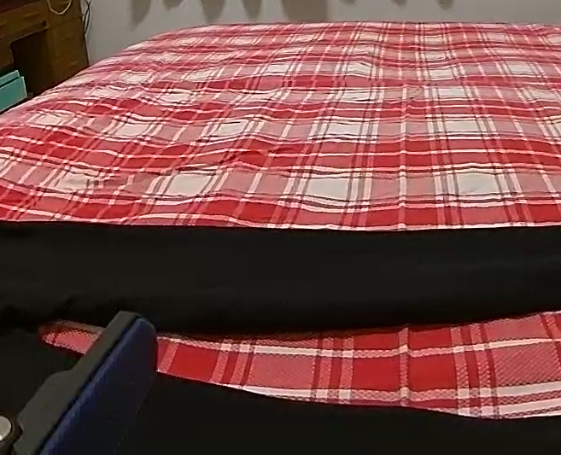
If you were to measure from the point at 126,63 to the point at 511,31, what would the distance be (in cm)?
101.3

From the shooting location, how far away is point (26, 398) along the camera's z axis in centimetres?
32.3

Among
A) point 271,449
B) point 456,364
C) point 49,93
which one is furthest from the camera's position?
point 49,93

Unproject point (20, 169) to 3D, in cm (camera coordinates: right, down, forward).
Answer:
(-36.3, -6.9, 66.0)

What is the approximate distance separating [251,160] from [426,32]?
2.995 feet

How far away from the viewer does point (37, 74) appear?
90.67 inches

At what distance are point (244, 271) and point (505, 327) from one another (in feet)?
0.690

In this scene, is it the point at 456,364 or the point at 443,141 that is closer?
the point at 456,364

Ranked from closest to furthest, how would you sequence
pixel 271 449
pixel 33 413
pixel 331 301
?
1. pixel 33 413
2. pixel 271 449
3. pixel 331 301

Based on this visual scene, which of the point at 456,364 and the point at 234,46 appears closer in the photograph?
the point at 456,364

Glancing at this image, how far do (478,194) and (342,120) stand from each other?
27.2 cm

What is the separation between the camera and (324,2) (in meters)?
2.221

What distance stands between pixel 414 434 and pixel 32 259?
37.1 cm

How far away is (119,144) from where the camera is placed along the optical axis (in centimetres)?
72.3

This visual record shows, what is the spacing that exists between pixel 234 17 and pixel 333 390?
231.3cm

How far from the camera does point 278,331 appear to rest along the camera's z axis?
380 millimetres

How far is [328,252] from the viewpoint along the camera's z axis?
0.448 meters

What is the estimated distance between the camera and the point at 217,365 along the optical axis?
35.7 centimetres

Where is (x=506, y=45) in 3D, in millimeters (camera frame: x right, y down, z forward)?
(533, -431, 1108)

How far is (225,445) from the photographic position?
0.283 m

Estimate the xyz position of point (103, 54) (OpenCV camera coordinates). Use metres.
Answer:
(-0.969, -0.882, 2.572)

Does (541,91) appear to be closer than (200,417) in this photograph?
No

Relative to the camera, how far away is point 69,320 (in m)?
0.392
